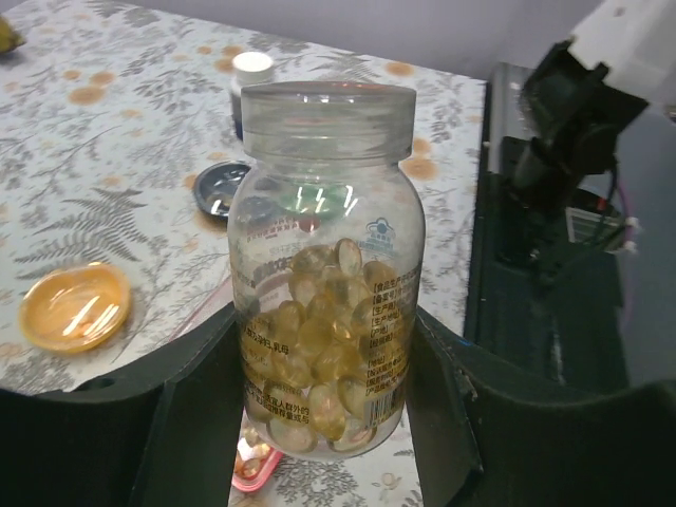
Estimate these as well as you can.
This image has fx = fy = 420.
1. Can you tell if the tabletop at 128,138 is closer to the camera than the bottle at 322,286?
[1] No
[2] Yes
[1]
2. How far is the gold cap at 74,306 from me, looking through this camera?
[1] 31.0 cm
[2] 19.9 cm
[1]
3. Identify whichever of the spot at 593,206 and the spot at 157,371 lies farther from the camera.
[1] the spot at 157,371
[2] the spot at 593,206
[2]
4. Which is closest to the camera between the spot at 111,94 and the spot at 340,489?
[1] the spot at 340,489
[2] the spot at 111,94
[1]
5. Looking from the camera, how much further away is the spot at 463,149 than the spot at 145,427?
[1] 59.5 cm
[2] 42.4 cm
[2]
